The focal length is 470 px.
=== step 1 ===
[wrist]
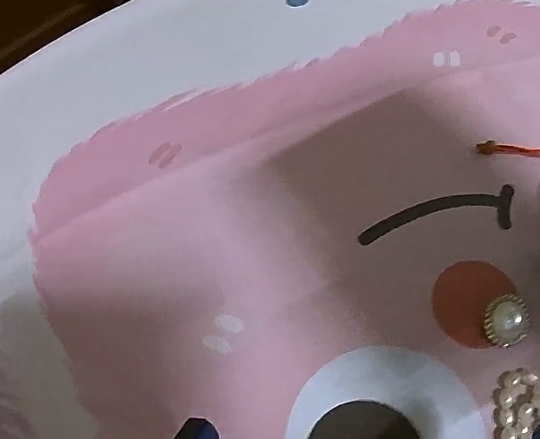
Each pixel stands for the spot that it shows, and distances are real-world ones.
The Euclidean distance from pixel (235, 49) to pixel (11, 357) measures 18.7 cm.
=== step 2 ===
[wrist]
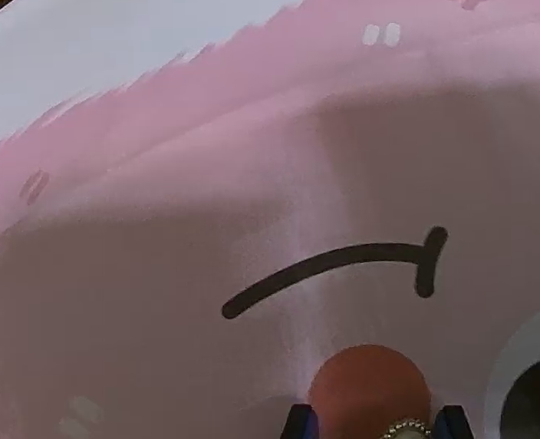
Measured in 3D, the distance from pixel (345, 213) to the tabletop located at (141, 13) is 13.9 cm.
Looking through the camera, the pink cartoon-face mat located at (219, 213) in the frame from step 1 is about 19.6 cm away.
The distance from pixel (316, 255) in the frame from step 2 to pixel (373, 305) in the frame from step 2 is 2.2 cm.
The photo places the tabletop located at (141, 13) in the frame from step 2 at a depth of 19.9 cm.
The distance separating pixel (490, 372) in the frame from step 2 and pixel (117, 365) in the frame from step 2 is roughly 11.3 cm.
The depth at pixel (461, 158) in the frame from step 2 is 14.1 cm.
